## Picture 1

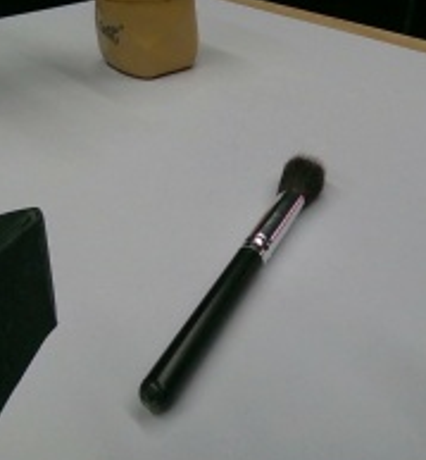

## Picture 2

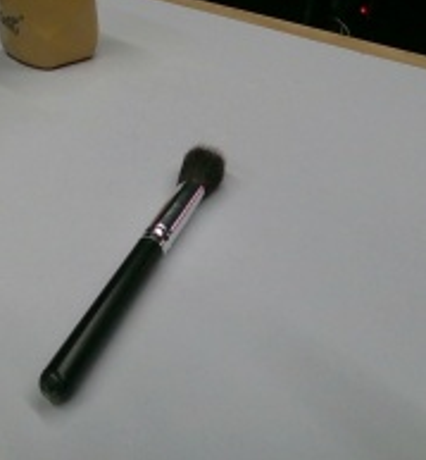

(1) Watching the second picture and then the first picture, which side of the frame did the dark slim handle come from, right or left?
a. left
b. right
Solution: a
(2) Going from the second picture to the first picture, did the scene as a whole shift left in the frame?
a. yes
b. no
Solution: b
